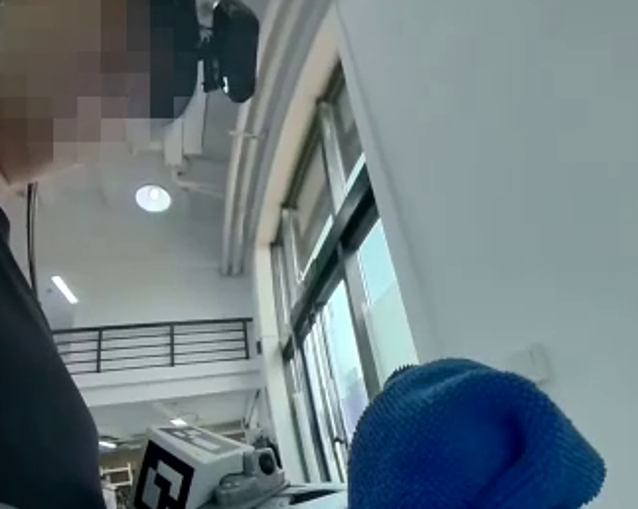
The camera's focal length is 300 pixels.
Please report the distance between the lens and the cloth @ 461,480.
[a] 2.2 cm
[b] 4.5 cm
[b]
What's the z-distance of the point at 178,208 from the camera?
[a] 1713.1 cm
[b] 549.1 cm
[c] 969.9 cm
[b]
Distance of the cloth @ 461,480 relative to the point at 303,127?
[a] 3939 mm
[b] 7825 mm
[a]
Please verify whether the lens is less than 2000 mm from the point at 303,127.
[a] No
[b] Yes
[a]
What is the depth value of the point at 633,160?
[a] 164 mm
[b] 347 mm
[b]
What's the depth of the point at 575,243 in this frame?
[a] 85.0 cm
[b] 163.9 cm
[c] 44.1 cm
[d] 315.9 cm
[c]
